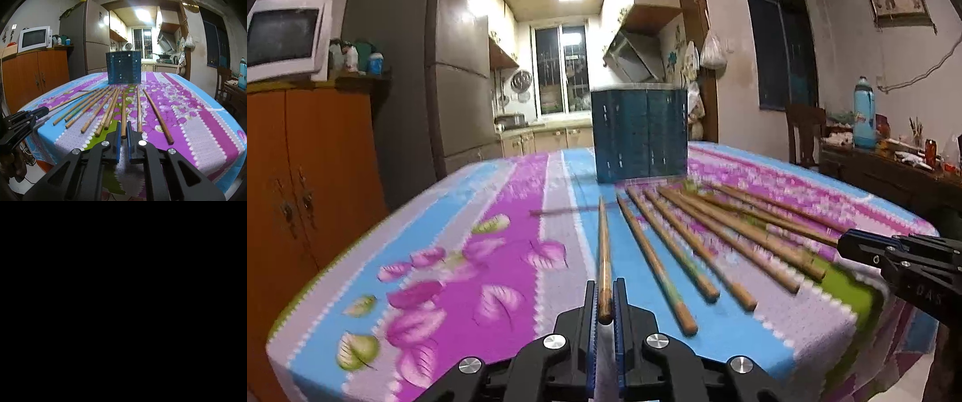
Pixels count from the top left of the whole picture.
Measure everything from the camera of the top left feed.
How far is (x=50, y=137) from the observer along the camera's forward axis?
4.73 inches

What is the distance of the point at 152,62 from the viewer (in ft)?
9.44

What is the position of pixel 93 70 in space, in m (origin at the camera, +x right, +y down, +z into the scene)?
(-0.370, -0.380, 1.057)

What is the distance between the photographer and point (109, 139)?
8.9 centimetres

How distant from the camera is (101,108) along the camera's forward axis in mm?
208

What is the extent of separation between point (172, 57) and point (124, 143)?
2562mm

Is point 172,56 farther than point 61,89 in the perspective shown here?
Yes

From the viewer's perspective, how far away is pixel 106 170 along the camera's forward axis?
0.08 metres

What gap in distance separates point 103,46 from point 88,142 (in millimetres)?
1362

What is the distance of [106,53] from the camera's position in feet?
1.18

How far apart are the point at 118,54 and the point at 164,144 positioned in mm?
342

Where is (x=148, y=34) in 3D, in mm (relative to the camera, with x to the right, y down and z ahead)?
(944, -2657, 2927)

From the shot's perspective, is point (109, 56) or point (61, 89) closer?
point (109, 56)

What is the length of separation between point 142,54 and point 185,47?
247.5 centimetres

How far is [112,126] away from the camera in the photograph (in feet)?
0.50

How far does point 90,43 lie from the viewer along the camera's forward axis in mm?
912
